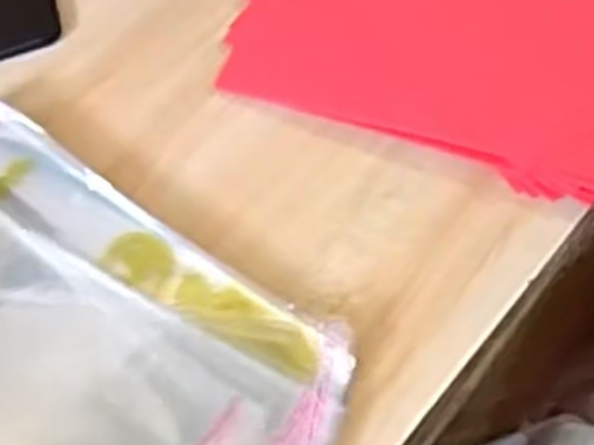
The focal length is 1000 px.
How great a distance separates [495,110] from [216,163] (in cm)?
18.5

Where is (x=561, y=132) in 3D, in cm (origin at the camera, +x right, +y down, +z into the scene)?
(16.7, -5.7, 61.6)

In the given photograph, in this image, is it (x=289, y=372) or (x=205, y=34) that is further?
(x=205, y=34)

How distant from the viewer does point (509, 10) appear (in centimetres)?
67.6

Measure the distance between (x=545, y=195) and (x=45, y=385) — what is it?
31.0cm

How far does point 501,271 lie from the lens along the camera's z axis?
0.58 meters

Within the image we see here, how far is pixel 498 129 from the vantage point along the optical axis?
2.072 ft

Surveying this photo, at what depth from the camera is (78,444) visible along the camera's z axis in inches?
22.39

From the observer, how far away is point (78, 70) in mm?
711

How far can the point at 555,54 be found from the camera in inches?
25.59

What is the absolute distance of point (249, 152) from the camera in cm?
65.2

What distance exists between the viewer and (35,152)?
0.66 meters

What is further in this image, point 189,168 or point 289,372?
point 189,168

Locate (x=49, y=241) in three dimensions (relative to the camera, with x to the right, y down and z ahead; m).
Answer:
(-0.149, 0.010, 0.629)

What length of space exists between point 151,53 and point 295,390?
0.28m

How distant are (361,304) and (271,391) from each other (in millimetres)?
73

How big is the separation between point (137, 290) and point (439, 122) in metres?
0.22

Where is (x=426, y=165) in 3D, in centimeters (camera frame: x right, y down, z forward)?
(8.2, -3.6, 62.7)

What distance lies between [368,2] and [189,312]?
262 millimetres

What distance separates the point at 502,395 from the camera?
1160 mm
